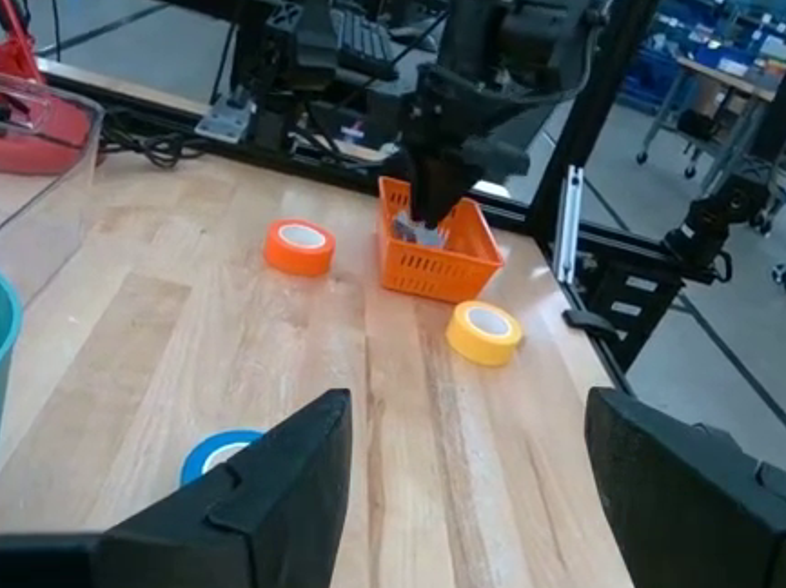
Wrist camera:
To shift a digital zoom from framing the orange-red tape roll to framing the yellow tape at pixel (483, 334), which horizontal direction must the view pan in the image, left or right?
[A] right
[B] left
A
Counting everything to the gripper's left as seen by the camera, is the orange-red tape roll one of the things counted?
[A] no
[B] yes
B
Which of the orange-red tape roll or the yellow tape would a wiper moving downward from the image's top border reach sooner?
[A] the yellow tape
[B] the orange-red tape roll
B
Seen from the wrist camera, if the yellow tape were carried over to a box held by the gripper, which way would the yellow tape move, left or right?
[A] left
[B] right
A
